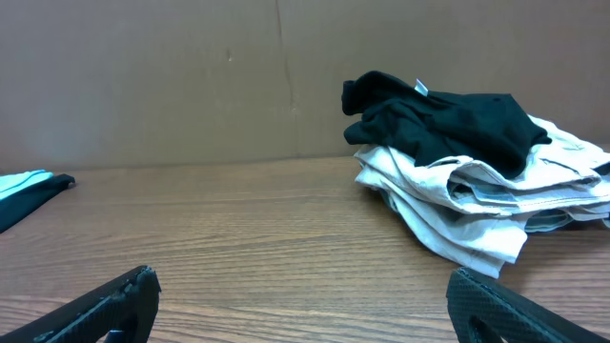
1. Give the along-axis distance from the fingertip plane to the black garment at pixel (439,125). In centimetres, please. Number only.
25.7
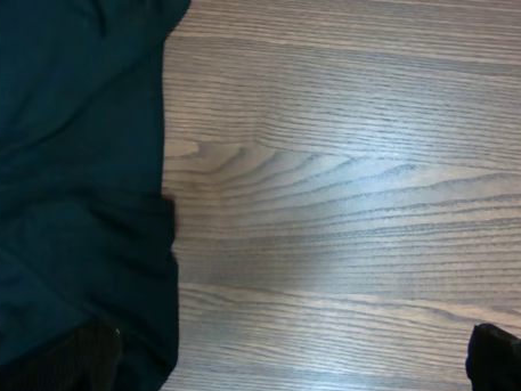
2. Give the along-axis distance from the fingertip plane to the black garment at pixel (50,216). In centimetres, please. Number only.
19.3
